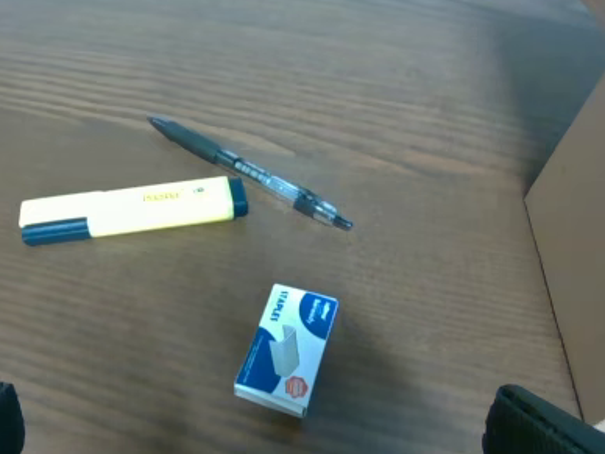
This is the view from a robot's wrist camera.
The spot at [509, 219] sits 296 mm from the camera.
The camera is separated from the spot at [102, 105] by 325 mm.
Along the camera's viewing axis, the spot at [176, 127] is 309 mm out.
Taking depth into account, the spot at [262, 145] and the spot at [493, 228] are 141 mm apart.
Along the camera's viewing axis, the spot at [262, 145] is 315 mm out.
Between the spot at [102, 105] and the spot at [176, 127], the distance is 60 mm.
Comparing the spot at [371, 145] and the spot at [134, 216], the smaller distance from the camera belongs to the spot at [134, 216].
